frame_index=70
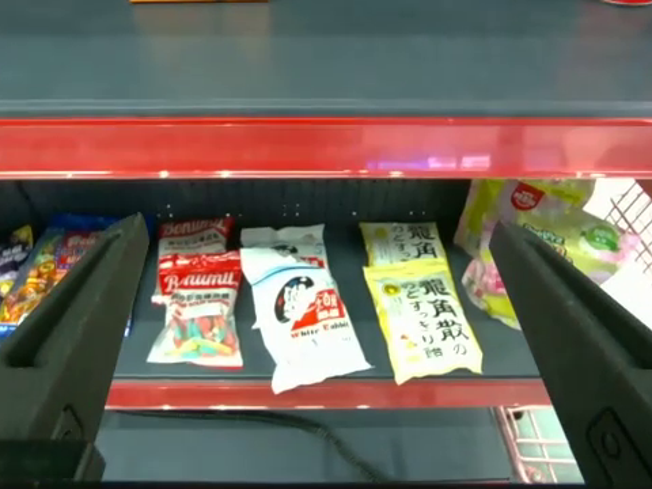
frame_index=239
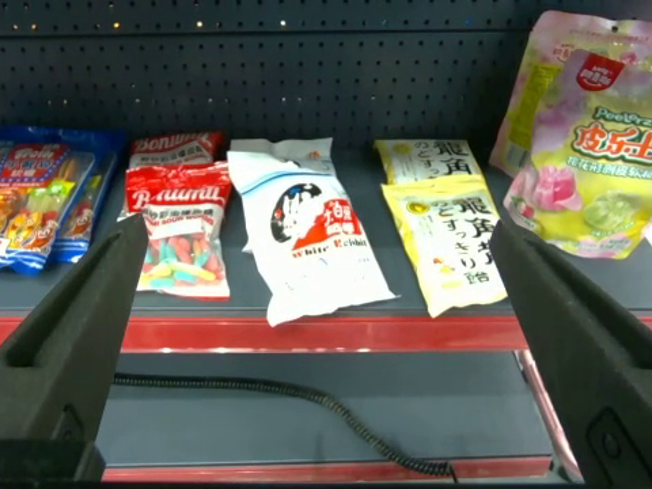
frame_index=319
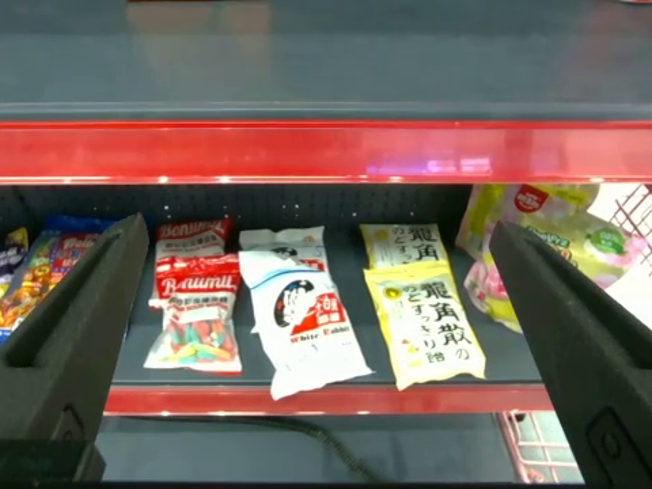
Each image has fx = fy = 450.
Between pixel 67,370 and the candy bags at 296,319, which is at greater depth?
the candy bags at 296,319

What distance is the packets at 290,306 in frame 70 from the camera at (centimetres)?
about 59.8 cm

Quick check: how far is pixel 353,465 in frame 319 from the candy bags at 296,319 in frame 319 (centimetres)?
about 42.6 cm

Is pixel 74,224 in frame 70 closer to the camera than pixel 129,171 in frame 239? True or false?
false

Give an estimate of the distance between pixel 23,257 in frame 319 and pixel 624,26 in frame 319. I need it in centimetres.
about 79.0 cm

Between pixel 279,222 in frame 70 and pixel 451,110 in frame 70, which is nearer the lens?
pixel 451,110 in frame 70

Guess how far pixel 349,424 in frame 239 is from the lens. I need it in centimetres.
about 73.1 cm

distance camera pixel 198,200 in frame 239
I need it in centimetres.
about 49.6 cm

